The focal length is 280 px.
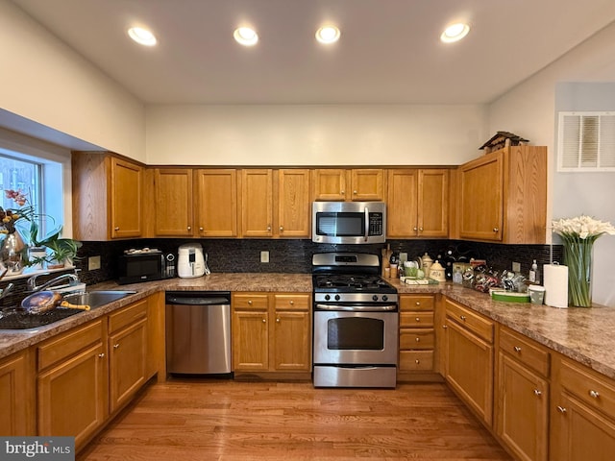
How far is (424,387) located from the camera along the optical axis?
2.59m

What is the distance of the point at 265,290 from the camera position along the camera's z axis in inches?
102

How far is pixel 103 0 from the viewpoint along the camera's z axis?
61.6 inches

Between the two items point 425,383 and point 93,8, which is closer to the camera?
point 93,8

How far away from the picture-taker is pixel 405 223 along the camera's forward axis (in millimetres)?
2949

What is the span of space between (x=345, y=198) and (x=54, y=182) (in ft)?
8.48

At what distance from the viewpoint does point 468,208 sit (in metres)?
2.71

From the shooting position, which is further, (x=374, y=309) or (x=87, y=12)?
(x=374, y=309)

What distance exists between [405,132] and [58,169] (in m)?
3.21

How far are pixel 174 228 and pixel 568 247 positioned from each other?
3388 mm

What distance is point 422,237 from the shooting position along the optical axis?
2.96 metres

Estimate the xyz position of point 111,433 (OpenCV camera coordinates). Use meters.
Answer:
(-1.37, 1.43, 1.98)

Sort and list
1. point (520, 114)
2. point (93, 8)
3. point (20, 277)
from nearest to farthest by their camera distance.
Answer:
1. point (93, 8)
2. point (20, 277)
3. point (520, 114)

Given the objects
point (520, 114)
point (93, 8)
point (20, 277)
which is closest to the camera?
point (93, 8)

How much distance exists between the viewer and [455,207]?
2908mm

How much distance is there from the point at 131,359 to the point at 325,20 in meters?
2.78

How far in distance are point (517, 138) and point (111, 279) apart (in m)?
3.89

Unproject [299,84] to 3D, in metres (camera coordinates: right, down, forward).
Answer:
(-0.07, -1.30, 2.52)

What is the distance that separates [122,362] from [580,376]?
2.76 m

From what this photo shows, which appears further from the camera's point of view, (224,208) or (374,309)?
(224,208)

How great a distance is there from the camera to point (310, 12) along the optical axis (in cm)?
166

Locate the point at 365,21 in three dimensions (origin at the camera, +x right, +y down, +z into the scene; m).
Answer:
(0.35, -1.27, 1.72)

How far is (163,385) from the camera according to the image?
2.56 meters
